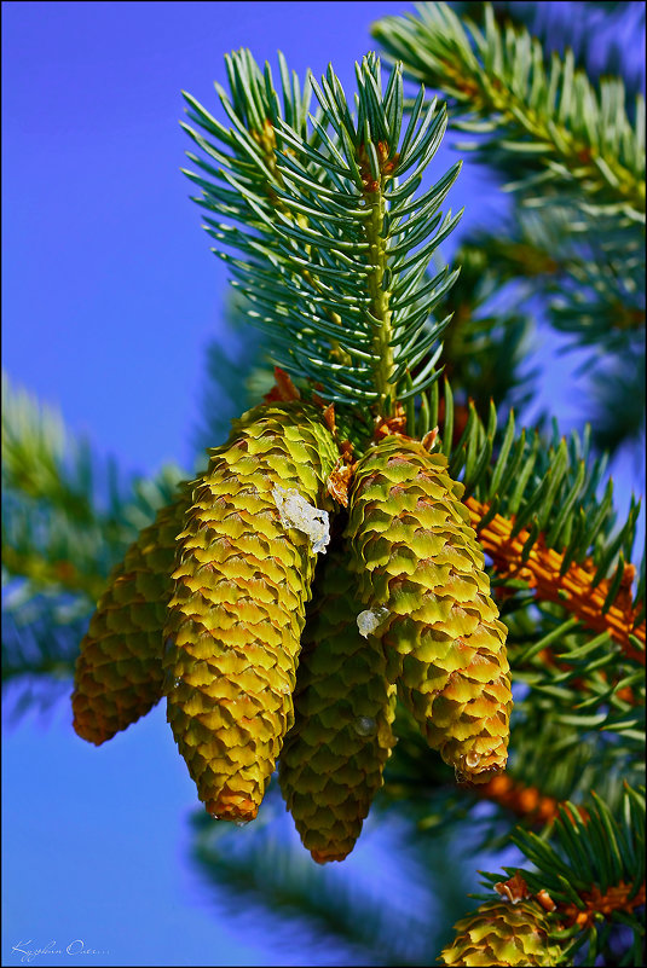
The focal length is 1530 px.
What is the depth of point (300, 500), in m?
0.305
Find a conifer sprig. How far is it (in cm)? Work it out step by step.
Pixel: (330, 225)
Endpoints: (283, 62), (388, 413)
Apparent size = √((388 - 283)² + (413 - 62)²) = 366 px
Actual size ≈ 7.9 cm
Distance = focal length · actual size / apparent size = 1530 · 7.9 / 366 = 33.0 cm
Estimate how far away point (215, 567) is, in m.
0.293
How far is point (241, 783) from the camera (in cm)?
27.9
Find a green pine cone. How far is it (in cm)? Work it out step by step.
Pixel: (244, 602)
Endpoints: (212, 812), (277, 406)
Apparent size = √((277 - 212)² + (812 - 406)²) = 411 px
Actual size ≈ 7.9 cm
Distance = focal length · actual size / apparent size = 1530 · 7.9 / 411 = 29.4 cm
